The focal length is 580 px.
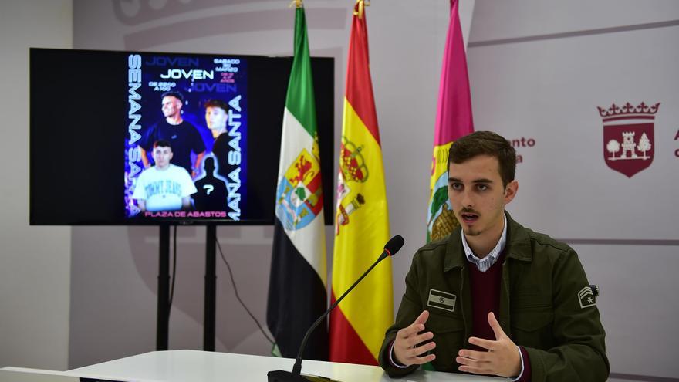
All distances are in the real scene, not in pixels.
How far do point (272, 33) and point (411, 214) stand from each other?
146cm

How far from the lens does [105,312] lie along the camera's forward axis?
3.88 m

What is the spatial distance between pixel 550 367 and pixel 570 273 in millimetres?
356

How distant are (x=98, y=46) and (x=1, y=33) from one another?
23.4 inches

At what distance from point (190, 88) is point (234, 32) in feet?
2.90

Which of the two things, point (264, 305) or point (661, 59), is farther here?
point (264, 305)

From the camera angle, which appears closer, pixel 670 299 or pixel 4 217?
pixel 670 299

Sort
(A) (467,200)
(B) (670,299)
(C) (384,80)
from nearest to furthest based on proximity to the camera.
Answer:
(A) (467,200), (B) (670,299), (C) (384,80)

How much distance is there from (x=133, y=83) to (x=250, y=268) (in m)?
1.36

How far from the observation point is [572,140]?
3043 millimetres

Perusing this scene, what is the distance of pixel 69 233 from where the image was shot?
3947 millimetres

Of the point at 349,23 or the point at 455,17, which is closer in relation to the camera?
the point at 455,17

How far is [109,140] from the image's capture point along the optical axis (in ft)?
9.95

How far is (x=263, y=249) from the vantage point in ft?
12.2

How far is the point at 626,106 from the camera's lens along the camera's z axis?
294 cm

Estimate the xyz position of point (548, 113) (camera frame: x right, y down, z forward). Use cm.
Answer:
(112, -42, 309)

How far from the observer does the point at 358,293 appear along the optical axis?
293 centimetres

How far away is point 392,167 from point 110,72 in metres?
1.64

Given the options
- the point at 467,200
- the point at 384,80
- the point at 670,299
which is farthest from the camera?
the point at 384,80

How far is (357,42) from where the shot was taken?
10.2 feet

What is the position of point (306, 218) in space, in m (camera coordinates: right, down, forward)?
(-0.17, 0.14, 2.98)

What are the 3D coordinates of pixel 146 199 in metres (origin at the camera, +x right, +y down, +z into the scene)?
(-1.00, 0.04, 3.01)

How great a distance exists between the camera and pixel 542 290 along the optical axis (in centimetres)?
171
